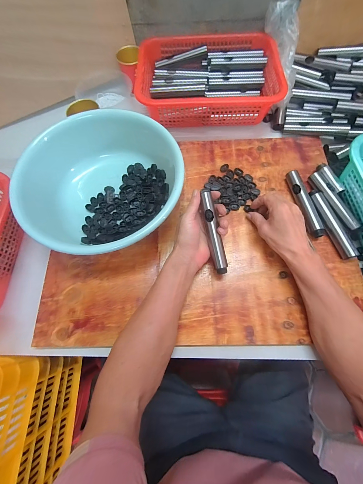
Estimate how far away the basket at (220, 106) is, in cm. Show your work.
Edges: (134, 86), (286, 79)
Actual size ≈ 38.1 cm
Size in the image = √((286 - 134)² + (86 - 79)²) = 152 px
Focal length ≈ 210 px
Distance = focal length × actual size / size in the image = 210 × 38.1 / 152 = 52.6 cm
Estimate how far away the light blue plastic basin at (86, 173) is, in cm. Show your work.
Edges: (10, 181), (183, 181)
Actual size ≈ 34.1 cm
Size in the image = 183 - 10 = 173 px
Distance = focal length × actual size / size in the image = 210 × 34.1 / 173 = 41.4 cm
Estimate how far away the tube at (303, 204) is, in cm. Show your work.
Edges: (290, 171), (319, 237)
Actual size ≈ 15.2 cm
Size in the image = √((319 - 290)² + (237 - 171)²) = 72 px
Distance = focal length × actual size / size in the image = 210 × 15.2 / 72 = 44.3 cm
